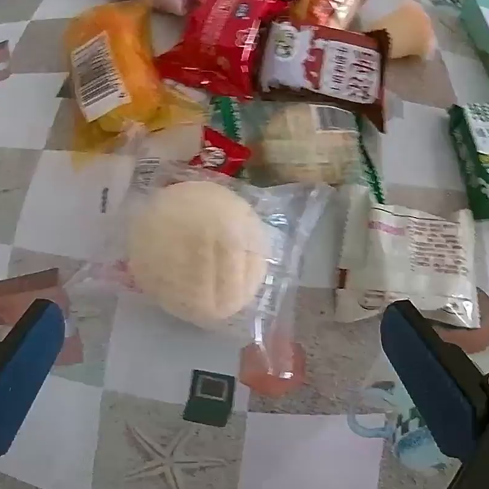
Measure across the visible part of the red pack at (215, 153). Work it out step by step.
Actual span ≈ 2.2 cm
Edges: (201, 147), (243, 165)
Span in the image = √((243 - 201)² + (165 - 147)²) = 46 px
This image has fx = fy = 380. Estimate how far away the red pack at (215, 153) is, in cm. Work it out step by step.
Depth = focal length × actual span / span in the image = 380 × 2.2 / 46 = 18.2 cm
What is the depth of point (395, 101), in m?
0.218
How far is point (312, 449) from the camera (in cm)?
13.8
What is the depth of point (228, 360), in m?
0.158
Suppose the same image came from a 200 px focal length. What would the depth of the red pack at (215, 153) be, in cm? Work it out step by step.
Depth = focal length × actual span / span in the image = 200 × 2.2 / 46 = 9.6 cm
